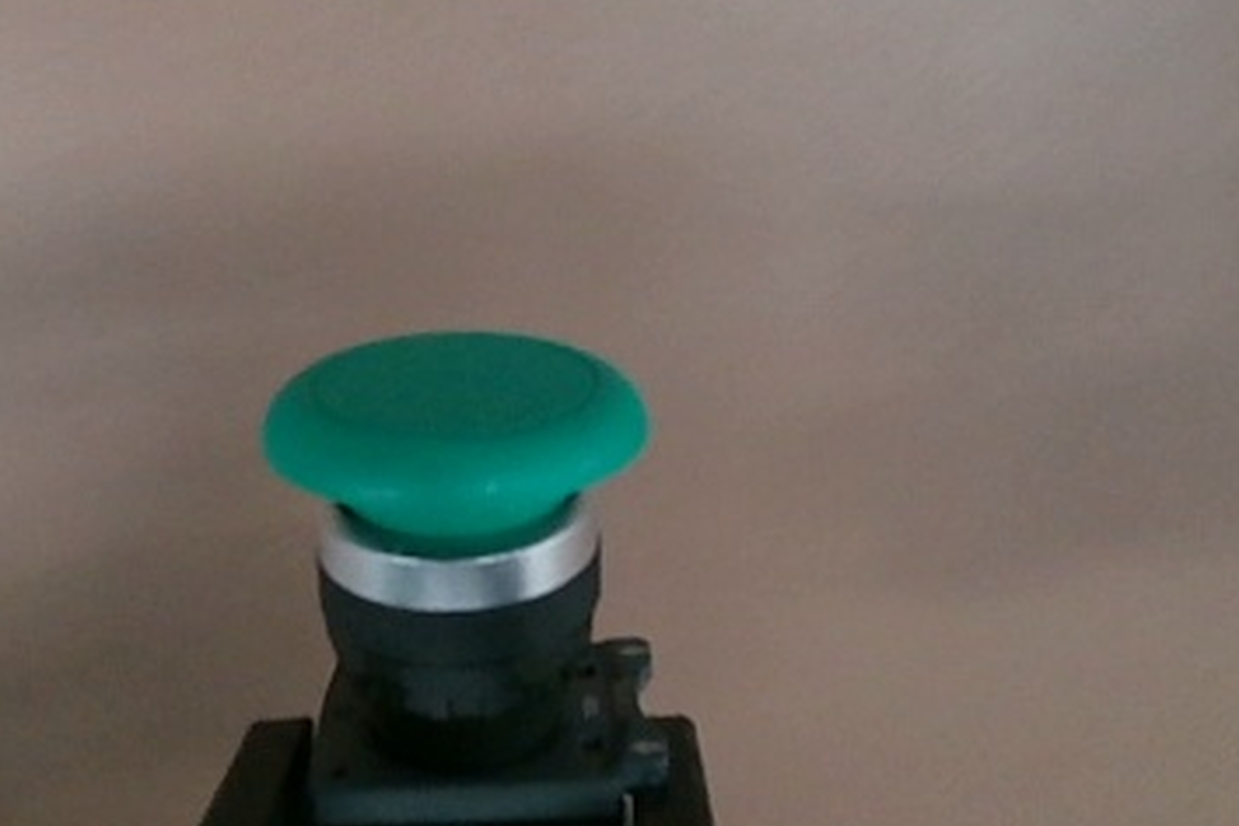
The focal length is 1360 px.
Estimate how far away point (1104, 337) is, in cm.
26.5
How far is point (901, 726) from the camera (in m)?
0.28
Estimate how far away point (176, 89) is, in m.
0.26
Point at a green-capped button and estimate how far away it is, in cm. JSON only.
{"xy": [453, 439], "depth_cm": 13.1}
